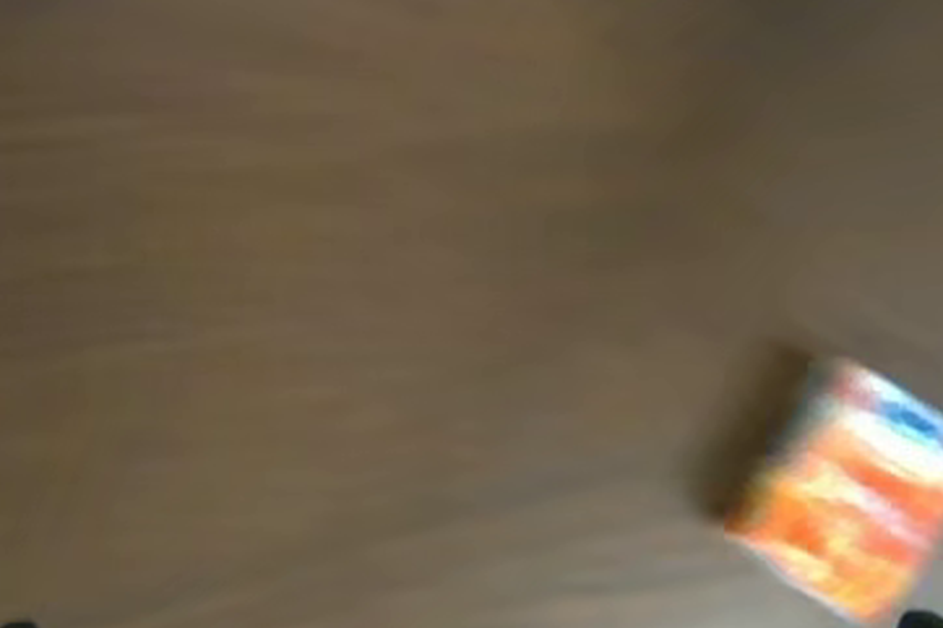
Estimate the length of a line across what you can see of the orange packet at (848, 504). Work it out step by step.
True size ≈ 7.4 cm
Opposite edges: (799, 588), (913, 398)
Size in the image = √((913 - 799)² + (588 - 398)²) = 222 px
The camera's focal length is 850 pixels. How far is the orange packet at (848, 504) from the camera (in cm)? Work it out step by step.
Depth = focal length · true size / size in the image = 850 · 7.4 / 222 = 28.3 cm
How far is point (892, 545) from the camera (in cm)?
27.8
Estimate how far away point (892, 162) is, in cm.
31.5
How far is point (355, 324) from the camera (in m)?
0.27
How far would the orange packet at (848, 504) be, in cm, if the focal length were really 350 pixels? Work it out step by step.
Depth = focal length · true size / size in the image = 350 · 7.4 / 222 = 11.7 cm
